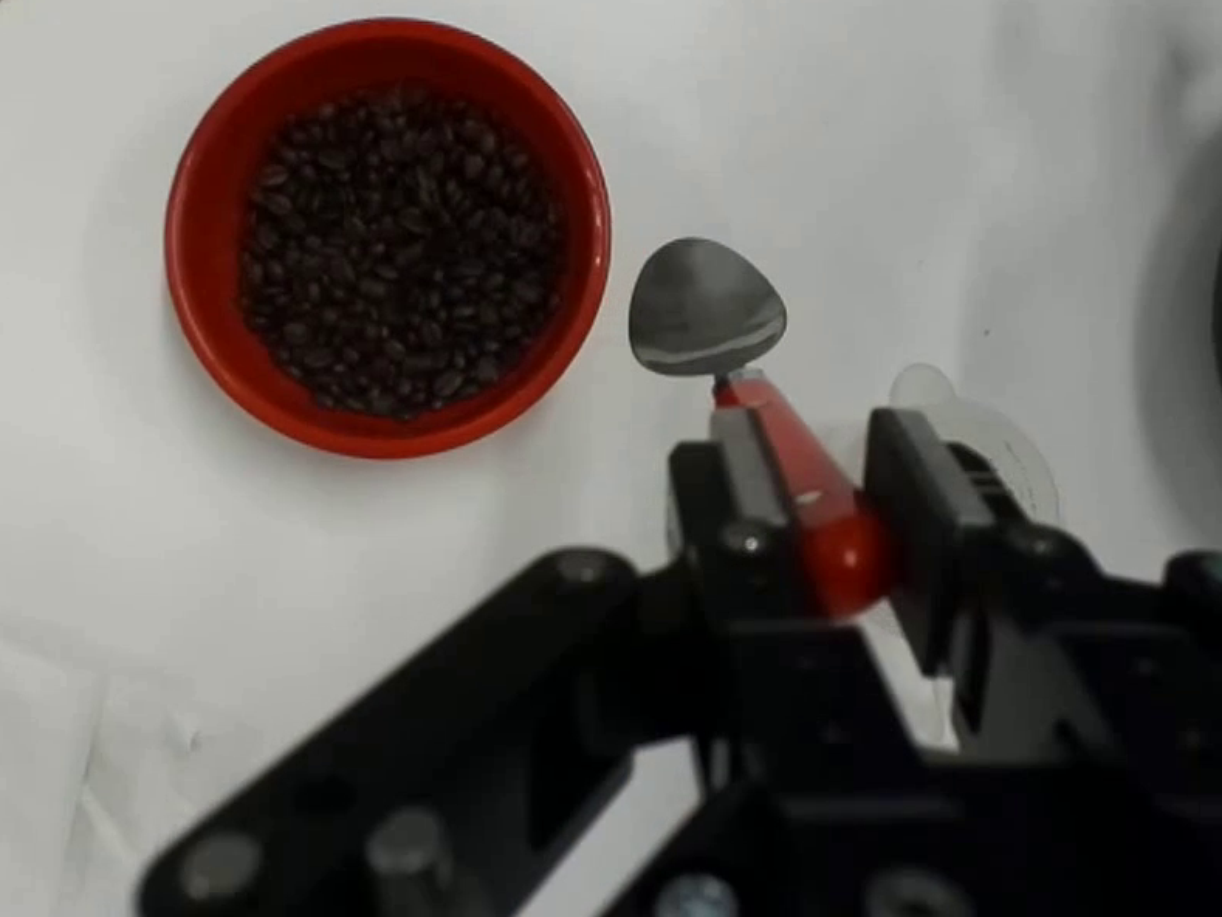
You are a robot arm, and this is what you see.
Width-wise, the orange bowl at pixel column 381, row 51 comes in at 6.3 in.
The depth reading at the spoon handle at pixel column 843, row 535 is 5.5 in.
